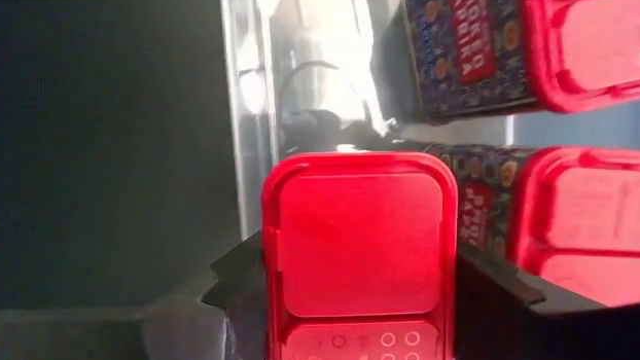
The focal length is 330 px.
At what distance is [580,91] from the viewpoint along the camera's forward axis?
79 mm

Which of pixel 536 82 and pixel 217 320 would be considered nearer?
pixel 217 320

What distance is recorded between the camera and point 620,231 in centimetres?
8.2

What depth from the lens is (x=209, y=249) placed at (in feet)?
0.54

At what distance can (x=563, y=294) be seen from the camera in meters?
0.06

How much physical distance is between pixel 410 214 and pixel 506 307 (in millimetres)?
27

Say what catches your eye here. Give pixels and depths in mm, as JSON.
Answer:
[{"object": "red-lidded spice box", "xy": [355, 257], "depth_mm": 78}]

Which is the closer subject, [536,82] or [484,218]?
[536,82]

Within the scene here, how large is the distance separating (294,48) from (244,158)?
5.8 cm

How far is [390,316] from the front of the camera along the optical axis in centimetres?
7.9

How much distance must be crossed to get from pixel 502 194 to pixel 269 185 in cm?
6.6

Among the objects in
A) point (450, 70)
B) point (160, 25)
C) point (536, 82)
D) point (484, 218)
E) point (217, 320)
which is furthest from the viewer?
point (160, 25)

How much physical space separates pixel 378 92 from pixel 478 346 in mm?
121

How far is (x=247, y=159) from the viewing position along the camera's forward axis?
162mm

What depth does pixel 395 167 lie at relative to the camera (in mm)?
77

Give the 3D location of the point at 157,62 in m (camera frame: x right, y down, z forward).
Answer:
(-0.075, -0.055, 0.154)

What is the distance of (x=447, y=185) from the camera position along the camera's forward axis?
0.255ft

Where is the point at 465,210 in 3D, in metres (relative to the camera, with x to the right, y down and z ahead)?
(0.050, 0.011, 0.114)
